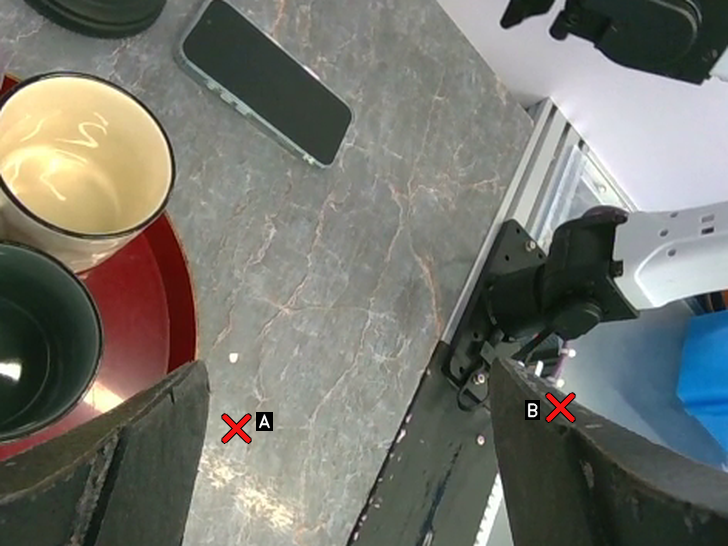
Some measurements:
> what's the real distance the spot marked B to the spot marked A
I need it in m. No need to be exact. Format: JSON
{"result_m": 0.33}
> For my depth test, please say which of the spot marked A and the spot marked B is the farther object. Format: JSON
{"result": "spot marked A"}
